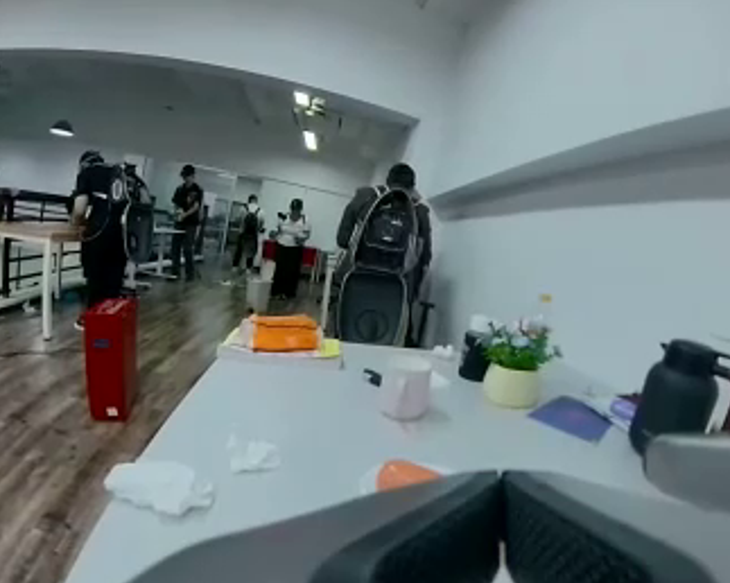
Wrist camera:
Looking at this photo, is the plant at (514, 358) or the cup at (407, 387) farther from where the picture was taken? the plant
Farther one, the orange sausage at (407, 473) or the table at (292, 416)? the table
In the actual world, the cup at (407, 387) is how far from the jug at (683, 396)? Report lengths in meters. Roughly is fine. 0.45 m
